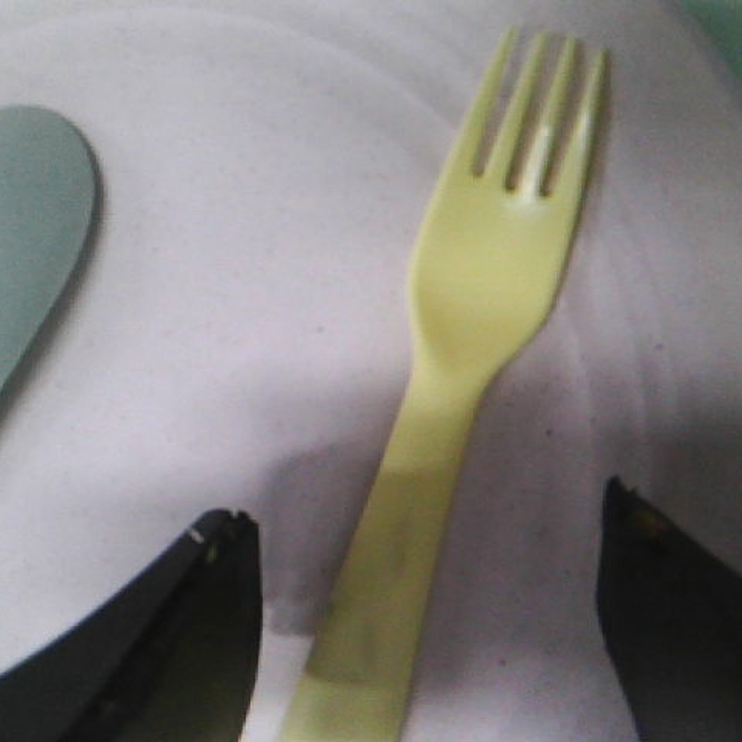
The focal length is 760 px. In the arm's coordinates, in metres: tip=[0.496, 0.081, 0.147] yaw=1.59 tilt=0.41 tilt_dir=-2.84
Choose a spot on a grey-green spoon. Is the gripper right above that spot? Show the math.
Grey-green spoon: at (6, 184)
Where the gripper would land: (439, 540)
Offset right in the picture ~ -0.072 m
Offset up in the picture ~ 0.063 m
Picture right, in the arm's axes = (cos(yaw), sin(yaw)) = (cos(1.59), sin(1.59)) = (-0.019, 1.000)
Picture up, in the arm's axes = (-sin(yaw), cos(yaw)) = (-1.000, -0.019)
Move = offset right * picture right + offset up * picture up = -0.072 * (-0.019, 1.000) + 0.063 * (-1.000, -0.019) = (-0.062, -0.073) m
Goal = tip + move = (0.496, 0.081) + (-0.062, -0.073) = (0.434, 0.008) m
Distance to move = sqrt((-0.062)**2 + (-0.073)**2) = 0.096 m
Lined up (within 0.02 m)? 0.096 >= 0.02, so no
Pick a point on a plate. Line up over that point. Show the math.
Plate: at (220, 367)
Where the gripper would land: (439, 540)
Offset right in the picture ~ -0.040 m
Offset up in the picture ~ 0.032 m
Picture right, in the arm's axes = (cos(yaw), sin(yaw)) = (cos(1.59), sin(1.59)) = (-0.019, 1.000)
Picture up, in the arm's axes = (-sin(yaw), cos(yaw)) = (-1.000, -0.019)
Move = offset right * picture right + offset up * picture up = -0.040 * (-0.019, 1.000) + 0.032 * (-1.000, -0.019) = (-0.031, -0.041) m
Goal = tip + move = (0.496, 0.081) + (-0.031, -0.041) = (0.465, 0.040) m
Distance to move = sqrt((-0.031)**2 + (-0.041)**2) = 0.051 m
Lined up before the move (within 0.02 m)? 0.051 >= 0.02, so no
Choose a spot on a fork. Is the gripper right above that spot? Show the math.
Fork: at (495, 240)
Where the gripper would land: (439, 540)
Offset right in the picture ~ 0.011 m
Offset up in the picture ~ 0.053 m
Picture right, in the arm's axes = (cos(yaw), sin(yaw)) = (cos(1.59), sin(1.59)) = (-0.019, 1.000)
Picture up, in the arm's axes = (-sin(yaw), cos(yaw)) = (-1.000, -0.019)
Move = offset right * picture right + offset up * picture up = 0.011 * (-0.019, 1.000) + 0.053 * (-1.000, -0.019) = (-0.053, 0.010) m
Goal = tip + move = (0.496, 0.081) + (-0.053, 0.010) = (0.443, 0.091) m
Distance to move = sqrt((-0.053)**2 + 0.010**2) = 0.054 m
Lined up (within 0.02 m)? 0.054 >= 0.02, so no
